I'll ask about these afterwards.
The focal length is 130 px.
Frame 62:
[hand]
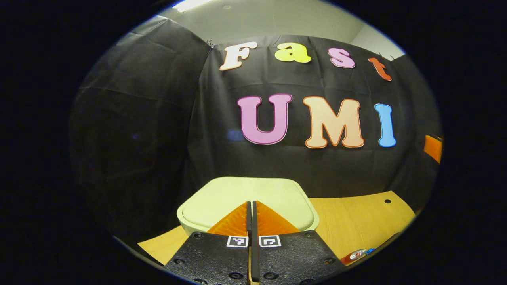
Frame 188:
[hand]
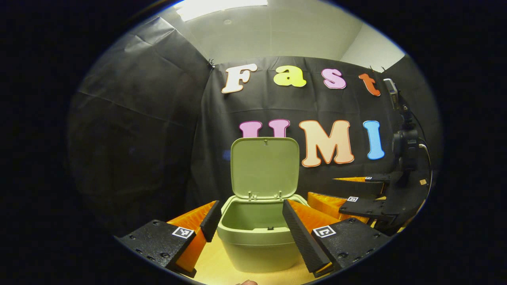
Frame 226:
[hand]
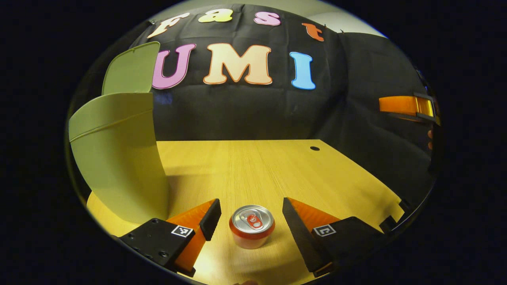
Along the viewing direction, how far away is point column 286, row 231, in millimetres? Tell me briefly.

I'd estimate 194 mm.

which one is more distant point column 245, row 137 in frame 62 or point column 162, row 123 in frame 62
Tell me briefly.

Point column 245, row 137 in frame 62 is deeper.

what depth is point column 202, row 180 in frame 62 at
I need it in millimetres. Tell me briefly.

About 821 mm.

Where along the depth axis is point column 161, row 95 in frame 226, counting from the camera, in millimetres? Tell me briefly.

512 mm from the camera.

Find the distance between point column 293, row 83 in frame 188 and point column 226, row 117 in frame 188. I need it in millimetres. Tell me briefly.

Close to 531 mm.

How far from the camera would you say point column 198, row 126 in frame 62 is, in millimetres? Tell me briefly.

I'd estimate 785 mm.

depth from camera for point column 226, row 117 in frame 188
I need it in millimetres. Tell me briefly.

About 838 mm.

